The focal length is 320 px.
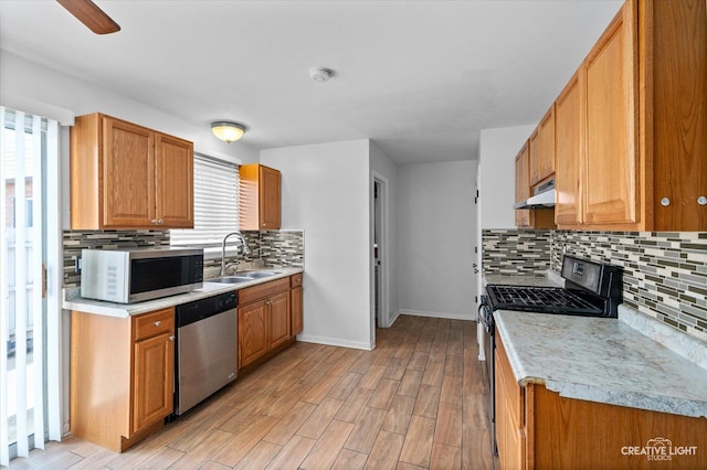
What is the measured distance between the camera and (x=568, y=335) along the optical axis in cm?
150

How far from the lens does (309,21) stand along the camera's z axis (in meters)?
1.62

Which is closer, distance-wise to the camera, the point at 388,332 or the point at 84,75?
the point at 84,75

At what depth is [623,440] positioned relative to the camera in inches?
41.1

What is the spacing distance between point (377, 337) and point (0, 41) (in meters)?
4.07

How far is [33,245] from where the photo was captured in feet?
6.64

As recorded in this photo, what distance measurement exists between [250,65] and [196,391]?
236cm

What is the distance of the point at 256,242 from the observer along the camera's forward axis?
413cm

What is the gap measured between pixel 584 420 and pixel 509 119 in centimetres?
274

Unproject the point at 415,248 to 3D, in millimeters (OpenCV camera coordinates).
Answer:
(1009, 223, 5184)

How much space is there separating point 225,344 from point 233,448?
0.85 m

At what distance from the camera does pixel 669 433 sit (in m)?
1.00

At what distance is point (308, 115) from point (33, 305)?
2.42 metres

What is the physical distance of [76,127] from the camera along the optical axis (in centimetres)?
214

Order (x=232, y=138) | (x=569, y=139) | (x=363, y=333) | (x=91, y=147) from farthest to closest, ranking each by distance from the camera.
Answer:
(x=363, y=333)
(x=232, y=138)
(x=91, y=147)
(x=569, y=139)

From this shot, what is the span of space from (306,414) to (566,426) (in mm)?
1851

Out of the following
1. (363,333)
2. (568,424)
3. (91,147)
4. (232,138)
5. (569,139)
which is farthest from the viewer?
(363,333)

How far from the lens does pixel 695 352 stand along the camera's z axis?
119 centimetres

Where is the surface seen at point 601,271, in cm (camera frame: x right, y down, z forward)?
(146, 22, 189)

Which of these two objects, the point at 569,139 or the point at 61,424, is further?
the point at 61,424

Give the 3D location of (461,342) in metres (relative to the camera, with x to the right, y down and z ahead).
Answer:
(1.31, 1.31, 3.89)

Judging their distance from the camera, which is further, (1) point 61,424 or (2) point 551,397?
(1) point 61,424

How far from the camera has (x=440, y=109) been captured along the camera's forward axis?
284 centimetres
